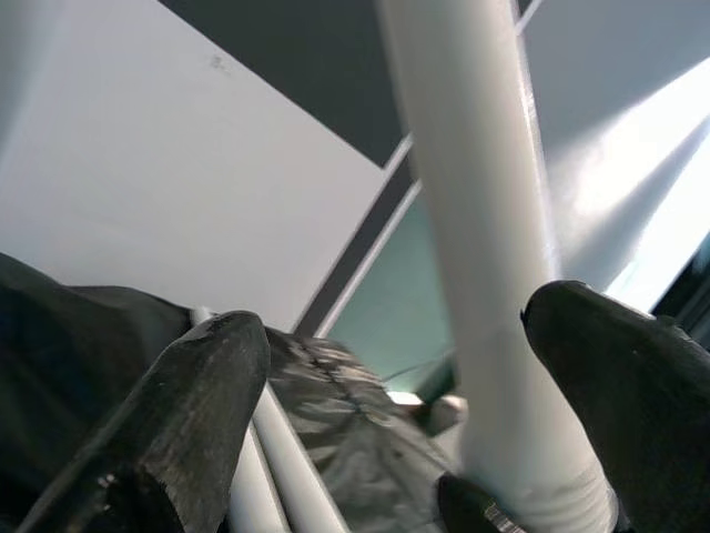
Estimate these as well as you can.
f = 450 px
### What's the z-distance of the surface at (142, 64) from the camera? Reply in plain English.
I'd estimate 16.6 inches.

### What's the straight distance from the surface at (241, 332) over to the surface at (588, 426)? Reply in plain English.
My estimate is 2.7 inches.

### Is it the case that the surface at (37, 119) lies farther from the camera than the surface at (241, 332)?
Yes

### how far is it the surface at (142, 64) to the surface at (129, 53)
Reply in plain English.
The distance is about 0.6 inches.

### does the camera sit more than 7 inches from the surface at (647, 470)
No

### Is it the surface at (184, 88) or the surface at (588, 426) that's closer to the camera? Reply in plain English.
It looks like the surface at (588, 426) is nearer.

